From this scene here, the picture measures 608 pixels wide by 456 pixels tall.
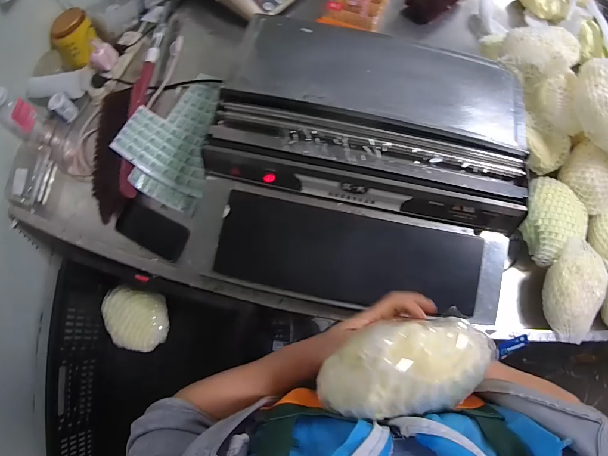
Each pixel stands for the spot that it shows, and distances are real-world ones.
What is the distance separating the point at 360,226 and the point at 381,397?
311 millimetres

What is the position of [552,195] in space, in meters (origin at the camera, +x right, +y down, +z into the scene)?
(0.453, -0.048, 0.561)

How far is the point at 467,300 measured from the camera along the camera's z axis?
1.665 ft

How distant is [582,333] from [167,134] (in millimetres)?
906

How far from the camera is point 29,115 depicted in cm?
63.0

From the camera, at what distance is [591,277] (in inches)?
20.31

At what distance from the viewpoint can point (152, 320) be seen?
0.73m

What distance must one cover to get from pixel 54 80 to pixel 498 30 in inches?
43.68

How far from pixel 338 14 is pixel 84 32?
618 millimetres

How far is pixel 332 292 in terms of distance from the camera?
0.53 meters

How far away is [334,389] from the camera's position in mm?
288

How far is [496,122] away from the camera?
51.6 centimetres

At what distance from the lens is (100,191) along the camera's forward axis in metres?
0.64

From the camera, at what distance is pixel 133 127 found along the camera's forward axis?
2.142 feet

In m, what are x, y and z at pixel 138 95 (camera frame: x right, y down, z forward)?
(-0.353, -0.258, 0.672)

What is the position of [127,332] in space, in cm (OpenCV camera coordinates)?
(-39.2, 23.6, 71.8)
